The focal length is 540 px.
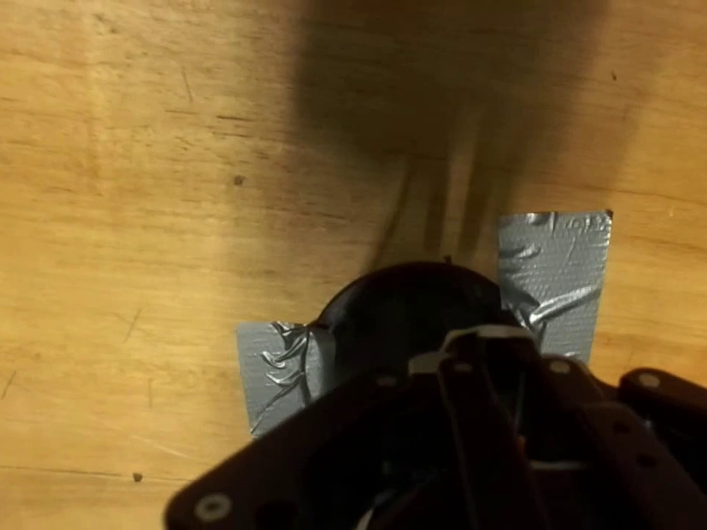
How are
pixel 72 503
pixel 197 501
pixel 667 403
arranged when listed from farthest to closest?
pixel 72 503, pixel 667 403, pixel 197 501

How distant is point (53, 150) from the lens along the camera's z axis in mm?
212

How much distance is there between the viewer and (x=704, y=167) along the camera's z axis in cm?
21.4

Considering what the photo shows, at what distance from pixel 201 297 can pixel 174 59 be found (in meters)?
0.10

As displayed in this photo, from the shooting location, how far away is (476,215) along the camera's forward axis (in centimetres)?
22.4

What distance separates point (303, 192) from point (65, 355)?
136 millimetres

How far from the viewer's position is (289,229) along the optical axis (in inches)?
8.92

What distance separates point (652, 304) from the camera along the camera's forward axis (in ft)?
0.80

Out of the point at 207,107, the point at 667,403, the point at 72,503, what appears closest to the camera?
the point at 667,403

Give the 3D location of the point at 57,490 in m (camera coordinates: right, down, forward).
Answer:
(-0.153, 0.118, 0.291)

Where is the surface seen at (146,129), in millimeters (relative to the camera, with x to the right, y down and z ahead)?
(-77, -51, 208)

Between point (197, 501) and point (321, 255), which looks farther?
point (321, 255)

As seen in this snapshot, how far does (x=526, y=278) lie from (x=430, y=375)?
4.85 inches

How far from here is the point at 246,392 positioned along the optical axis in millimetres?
264

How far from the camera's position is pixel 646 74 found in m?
0.20

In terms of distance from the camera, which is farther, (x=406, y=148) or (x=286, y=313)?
(x=286, y=313)

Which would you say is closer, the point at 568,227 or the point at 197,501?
the point at 197,501

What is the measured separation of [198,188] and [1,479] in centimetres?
19.5

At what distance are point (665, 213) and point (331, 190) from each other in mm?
142

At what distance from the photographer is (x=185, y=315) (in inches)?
9.64

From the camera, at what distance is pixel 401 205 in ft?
0.73

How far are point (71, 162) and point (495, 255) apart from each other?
0.571 feet

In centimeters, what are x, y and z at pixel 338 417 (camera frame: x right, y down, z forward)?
(-0.3, 3.0, 10.6)
